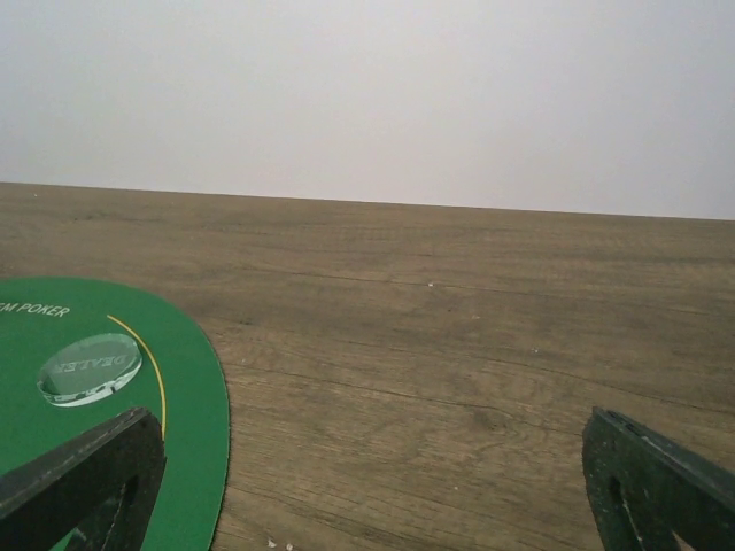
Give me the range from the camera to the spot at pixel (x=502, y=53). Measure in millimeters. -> It's roughly 414 mm from the lens.
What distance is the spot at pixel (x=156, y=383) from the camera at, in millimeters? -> 285 mm.
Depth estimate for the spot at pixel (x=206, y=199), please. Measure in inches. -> Somewhere near 22.5 in.
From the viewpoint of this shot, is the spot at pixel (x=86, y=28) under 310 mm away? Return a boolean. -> False
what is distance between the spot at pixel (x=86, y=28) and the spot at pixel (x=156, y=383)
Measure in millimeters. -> Roughly 462 mm.
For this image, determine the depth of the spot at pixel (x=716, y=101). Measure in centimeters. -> Estimated at 38.9 cm.
